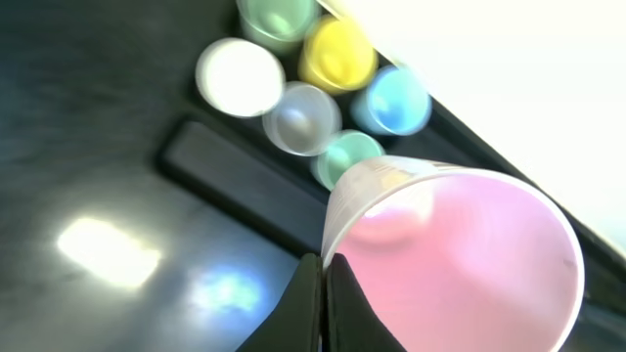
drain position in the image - No drain in view.
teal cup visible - Yes.
